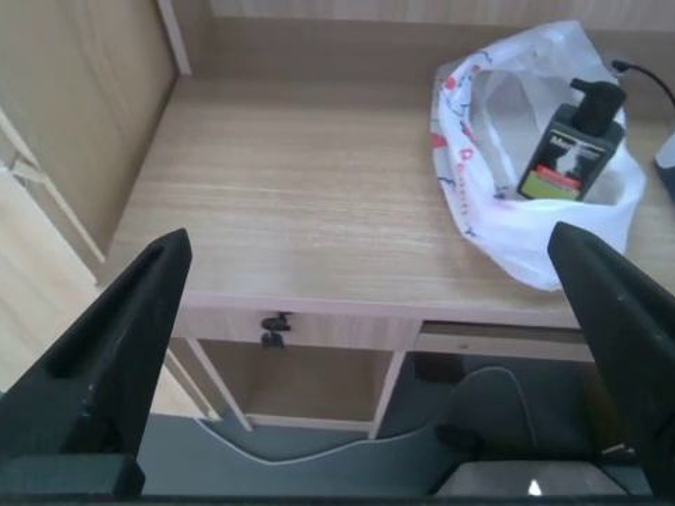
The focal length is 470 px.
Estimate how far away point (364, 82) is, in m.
0.607
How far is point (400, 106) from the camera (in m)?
0.581
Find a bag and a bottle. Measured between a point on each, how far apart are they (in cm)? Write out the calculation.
Bag: pixel (501, 90), depth ≈ 58.8 cm
Bottle: pixel (580, 142), depth ≈ 41.8 cm
Difference across the image ≈ 11.0 cm
Depth difference = 58.8 − 41.8 = 17.0 cm
Distance = √(difference across the image² + depth difference²) = √(11.0² + 17.0²) = 20.2 cm
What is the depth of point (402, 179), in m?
0.512
